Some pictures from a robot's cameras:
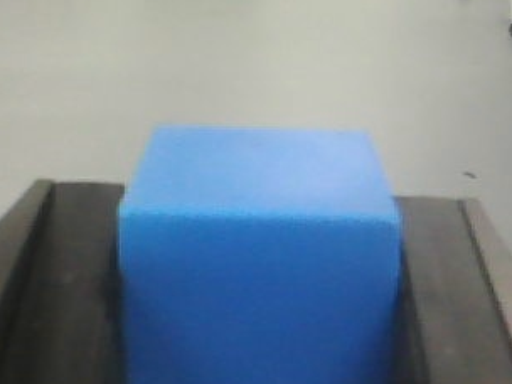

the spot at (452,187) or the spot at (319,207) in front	The spot at (319,207)
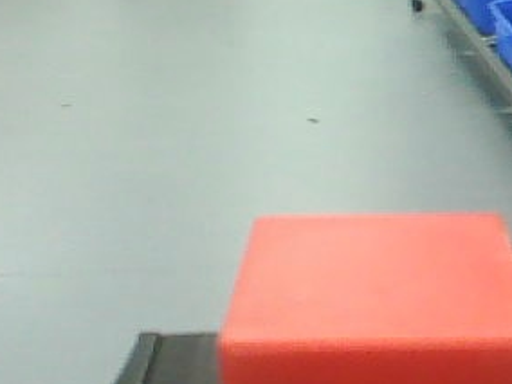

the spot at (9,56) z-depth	309.6 cm
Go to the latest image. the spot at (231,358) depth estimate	8.9 cm
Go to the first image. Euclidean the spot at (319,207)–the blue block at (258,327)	1.6 cm
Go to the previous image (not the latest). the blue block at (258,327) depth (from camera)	10.1 cm
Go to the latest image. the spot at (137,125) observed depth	258.7 cm
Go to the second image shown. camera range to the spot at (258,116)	260.0 cm
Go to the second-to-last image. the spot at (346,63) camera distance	275.2 cm
